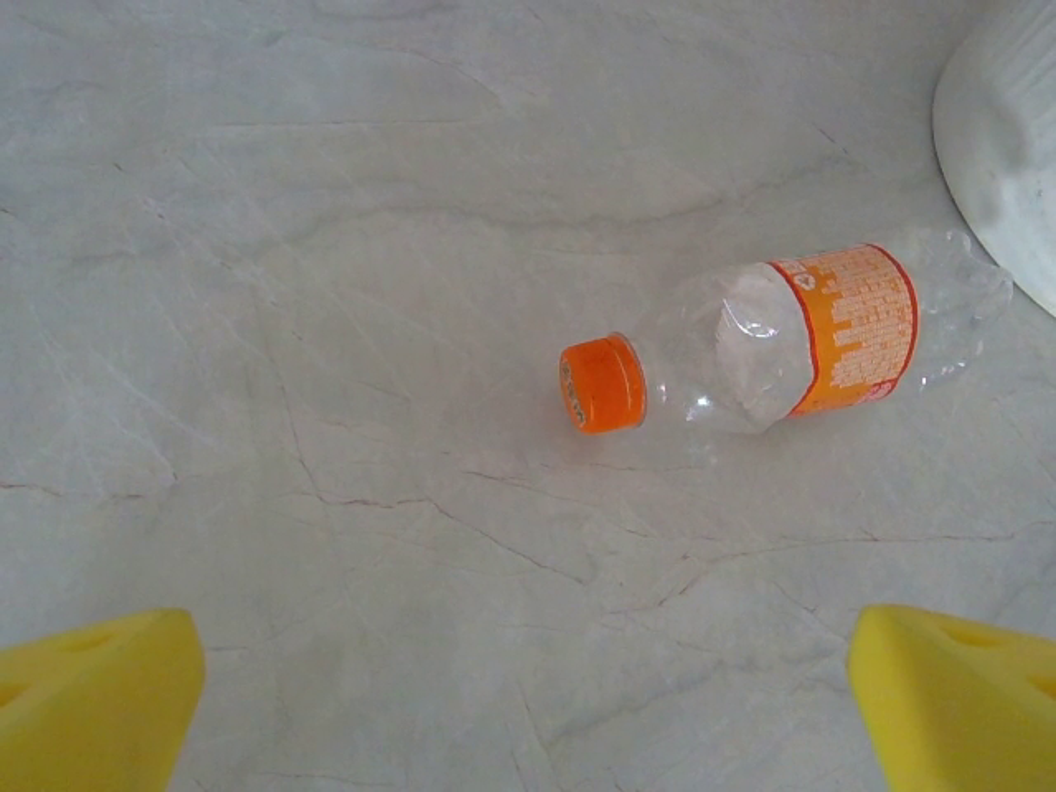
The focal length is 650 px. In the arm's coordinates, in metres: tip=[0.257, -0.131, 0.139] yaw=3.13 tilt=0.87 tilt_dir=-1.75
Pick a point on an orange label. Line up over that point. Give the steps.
Orange label: pixel (855, 296)
Going straight down, the gripper lands at: (445, 657)
Error right in the image ~ 0.121 m
Error up in the image ~ 0.105 m
Image right, in the arm's axes = (cos(yaw), sin(yaw)) = (cos(3.13), sin(3.13)) = (-1.000, 0.012)
Image up, in the arm's axes = (-sin(yaw), cos(yaw)) = (-0.012, -1.000)
Move = error right * image right + error up * image up = 0.121 * (-1.000, 0.012) + 0.105 * (-0.012, -1.000) = (-0.122, -0.104) m
Target = tip + move = (0.257, -0.131) + (-0.122, -0.104) = (0.135, -0.235) m
Distance to move = sqrt((-0.122)**2 + (-0.104)**2) = 0.160 m
Lined up already (within 0.02 m)? 0.160 >= 0.02, so no
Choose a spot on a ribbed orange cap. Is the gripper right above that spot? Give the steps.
Ribbed orange cap: pixel (603, 380)
Going straight down, the gripper lands at: (445, 657)
Error right in the image ~ 0.042 m
Error up in the image ~ 0.080 m
Image right, in the arm's axes = (cos(yaw), sin(yaw)) = (cos(3.13), sin(3.13)) = (-1.000, 0.012)
Image up, in the arm's axes = (-sin(yaw), cos(yaw)) = (-0.012, -1.000)
Move = error right * image right + error up * image up = 0.042 * (-1.000, 0.012) + 0.080 * (-0.012, -1.000) = (-0.043, -0.079) m
Target = tip + move = (0.257, -0.131) + (-0.043, -0.079) = (0.214, -0.210) m
Distance to move = sqrt((-0.043)**2 + (-0.079)**2) = 0.090 m
Lined up (within 0.02 m)? 0.090 >= 0.02, so no
